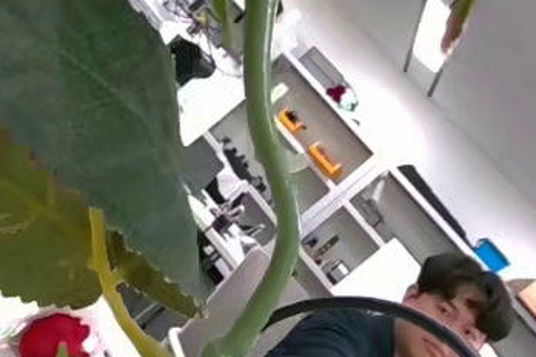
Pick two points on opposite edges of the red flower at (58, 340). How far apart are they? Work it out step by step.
Real size: about 8.5 cm
Edge pixels: (19, 350), (88, 333)
Size in the image = sqrt((88 - 19)^2 + (350 - 333)^2) = 71 px
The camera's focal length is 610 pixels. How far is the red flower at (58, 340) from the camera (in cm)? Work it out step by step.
Distance from the camera = focal length * real size / size in the image = 610 * 8.5 / 71 = 73.0 cm
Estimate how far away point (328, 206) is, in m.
5.809
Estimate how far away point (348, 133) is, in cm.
595.8
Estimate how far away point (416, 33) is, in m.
5.130
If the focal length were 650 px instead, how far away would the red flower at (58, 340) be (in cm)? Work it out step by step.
Distance from the camera = focal length * real size / size in the image = 650 * 8.5 / 71 = 77.8 cm
